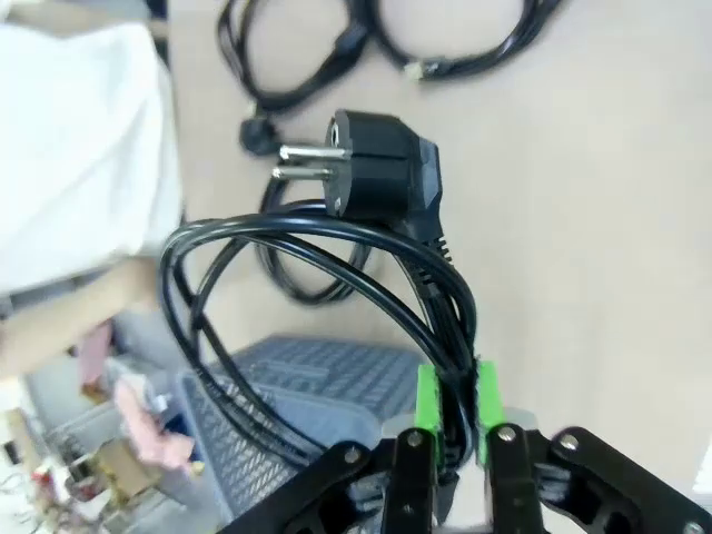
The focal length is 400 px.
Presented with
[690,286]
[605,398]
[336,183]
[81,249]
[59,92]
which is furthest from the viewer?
[81,249]

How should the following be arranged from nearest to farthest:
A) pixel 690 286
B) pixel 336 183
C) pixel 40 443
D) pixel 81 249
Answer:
pixel 336 183
pixel 690 286
pixel 81 249
pixel 40 443

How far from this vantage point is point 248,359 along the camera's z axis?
1.225 ft

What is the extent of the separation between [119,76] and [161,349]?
78.99 inches

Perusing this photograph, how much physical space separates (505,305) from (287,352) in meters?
0.212

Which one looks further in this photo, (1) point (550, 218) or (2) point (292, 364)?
(2) point (292, 364)

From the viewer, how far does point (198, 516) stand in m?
2.488

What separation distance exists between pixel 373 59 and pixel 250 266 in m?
0.255

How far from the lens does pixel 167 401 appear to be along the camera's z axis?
6.983 feet

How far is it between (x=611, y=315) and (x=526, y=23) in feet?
0.798

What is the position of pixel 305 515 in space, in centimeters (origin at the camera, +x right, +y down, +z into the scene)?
(-1.2, 5.6, 8.2)

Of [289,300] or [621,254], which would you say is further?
[289,300]

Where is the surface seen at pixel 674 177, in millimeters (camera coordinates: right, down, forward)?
(246, -74, 237)

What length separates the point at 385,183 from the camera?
11.9cm

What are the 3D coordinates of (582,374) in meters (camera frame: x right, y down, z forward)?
(0.198, 0.089, 0.308)

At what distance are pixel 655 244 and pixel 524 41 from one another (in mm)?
189

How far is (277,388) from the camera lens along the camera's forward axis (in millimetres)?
299

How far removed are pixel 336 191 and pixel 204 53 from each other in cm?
40.1

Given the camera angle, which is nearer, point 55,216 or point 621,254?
point 621,254

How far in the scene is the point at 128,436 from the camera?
2.510m

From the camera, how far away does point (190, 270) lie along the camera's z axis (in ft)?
1.610

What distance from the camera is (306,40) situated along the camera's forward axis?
0.343m

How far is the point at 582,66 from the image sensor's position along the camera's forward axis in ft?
0.816
